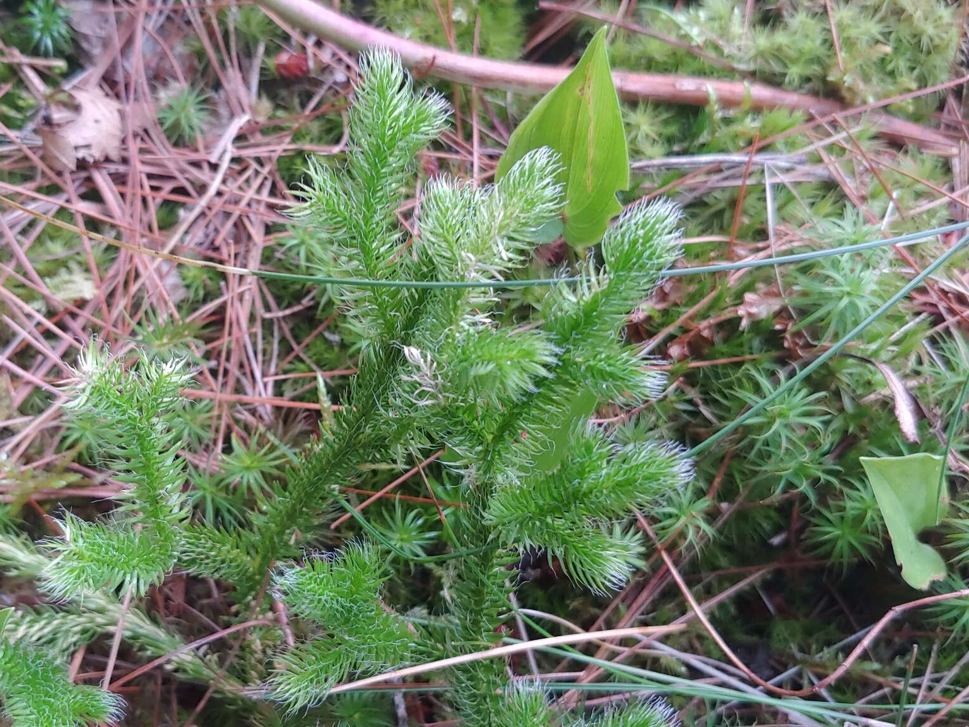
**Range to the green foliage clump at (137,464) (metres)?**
~0.118 metres

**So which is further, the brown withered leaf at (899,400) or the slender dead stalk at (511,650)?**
The brown withered leaf

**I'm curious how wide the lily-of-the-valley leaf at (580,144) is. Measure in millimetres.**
~20 millimetres

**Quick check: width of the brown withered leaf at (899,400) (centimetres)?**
~0.3 centimetres

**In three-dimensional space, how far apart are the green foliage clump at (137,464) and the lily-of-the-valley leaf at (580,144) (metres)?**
~0.090 metres

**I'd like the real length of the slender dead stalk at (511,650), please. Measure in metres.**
~0.056 metres

